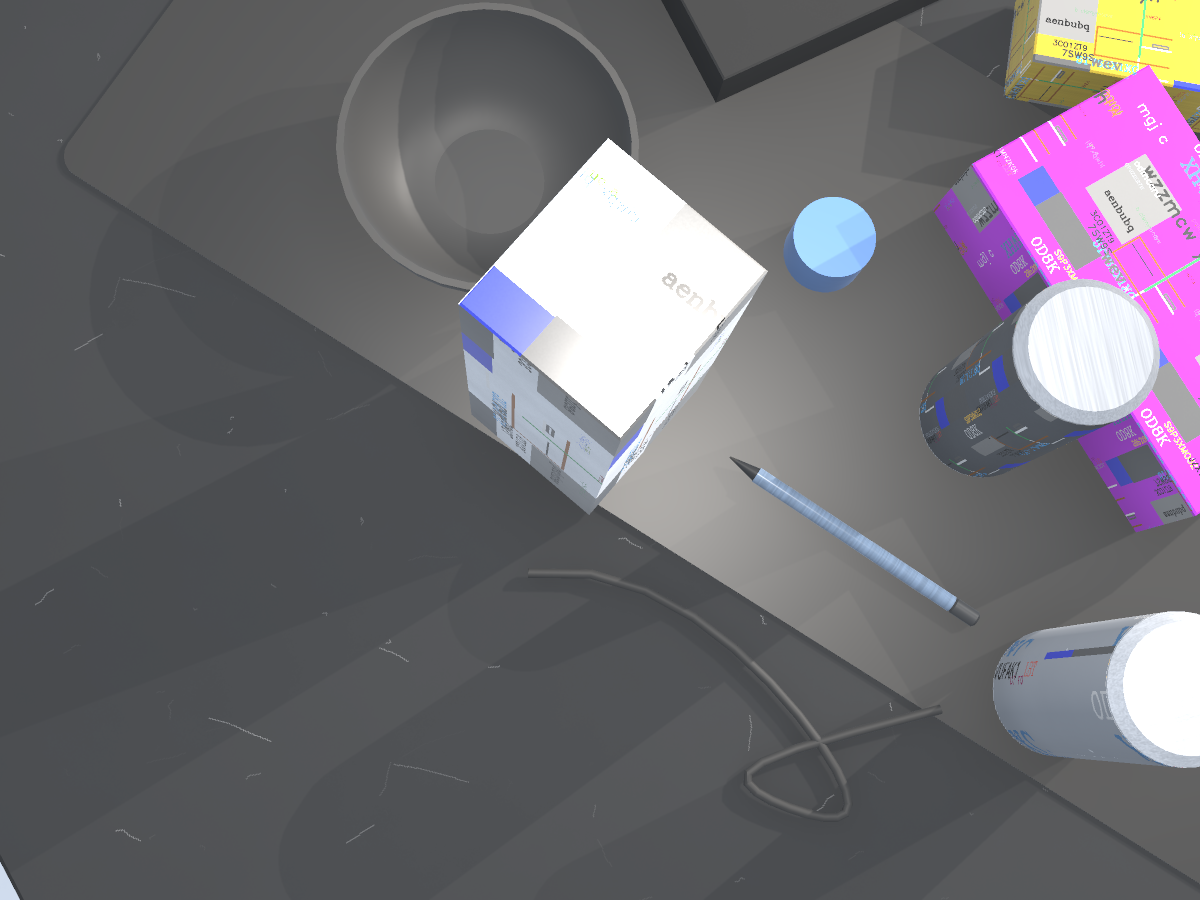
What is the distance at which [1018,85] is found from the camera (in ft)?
2.246

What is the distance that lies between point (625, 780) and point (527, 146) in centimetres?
27.7

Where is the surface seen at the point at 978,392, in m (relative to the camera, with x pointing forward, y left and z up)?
(0.587, -0.144, 0.022)

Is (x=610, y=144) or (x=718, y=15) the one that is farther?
(x=718, y=15)

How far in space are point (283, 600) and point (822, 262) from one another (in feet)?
0.880

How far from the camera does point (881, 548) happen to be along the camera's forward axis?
2.153ft

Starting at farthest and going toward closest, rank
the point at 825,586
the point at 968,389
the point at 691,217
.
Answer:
the point at 825,586, the point at 968,389, the point at 691,217

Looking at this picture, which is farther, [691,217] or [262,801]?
[262,801]

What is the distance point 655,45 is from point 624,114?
0.071 m

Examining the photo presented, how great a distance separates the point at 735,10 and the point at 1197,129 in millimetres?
218

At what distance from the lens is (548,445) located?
1.905ft

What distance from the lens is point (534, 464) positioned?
0.649 meters

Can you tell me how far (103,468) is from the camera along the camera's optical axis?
0.650 meters

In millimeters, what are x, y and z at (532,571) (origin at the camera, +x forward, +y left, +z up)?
(648, 28, -51)

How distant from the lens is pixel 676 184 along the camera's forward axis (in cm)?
68.4

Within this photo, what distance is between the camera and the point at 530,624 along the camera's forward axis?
2.131 feet

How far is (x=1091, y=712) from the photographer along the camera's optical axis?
544 mm
